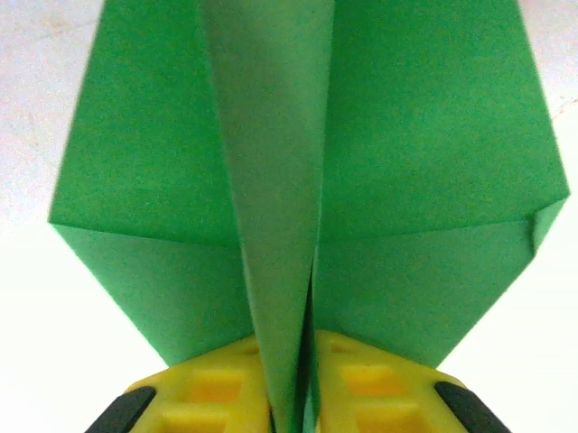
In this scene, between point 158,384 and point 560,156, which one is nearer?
point 158,384

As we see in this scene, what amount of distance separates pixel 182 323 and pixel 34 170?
52 mm

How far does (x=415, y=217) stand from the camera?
94 mm

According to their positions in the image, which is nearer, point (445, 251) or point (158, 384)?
point (158, 384)

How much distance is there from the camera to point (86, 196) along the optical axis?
8.6 cm

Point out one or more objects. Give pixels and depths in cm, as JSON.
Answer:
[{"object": "plane", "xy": [415, 181], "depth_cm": 9.1}]

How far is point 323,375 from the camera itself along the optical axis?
6.8 centimetres

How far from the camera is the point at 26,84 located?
8.0 centimetres

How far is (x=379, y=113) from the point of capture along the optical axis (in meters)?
0.083

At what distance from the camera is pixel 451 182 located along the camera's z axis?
0.092 m

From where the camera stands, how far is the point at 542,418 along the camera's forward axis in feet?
0.403

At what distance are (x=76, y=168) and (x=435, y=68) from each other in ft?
0.289

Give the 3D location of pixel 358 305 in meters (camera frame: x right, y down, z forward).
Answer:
(0.017, 0.023, 0.090)

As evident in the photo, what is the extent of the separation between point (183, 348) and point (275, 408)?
0.032 m

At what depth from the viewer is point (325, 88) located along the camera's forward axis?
78mm

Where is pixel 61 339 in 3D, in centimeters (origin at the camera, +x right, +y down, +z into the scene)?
(-6.5, 3.5, 10.0)

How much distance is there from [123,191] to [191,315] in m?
0.034

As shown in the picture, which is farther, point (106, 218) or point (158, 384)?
point (106, 218)
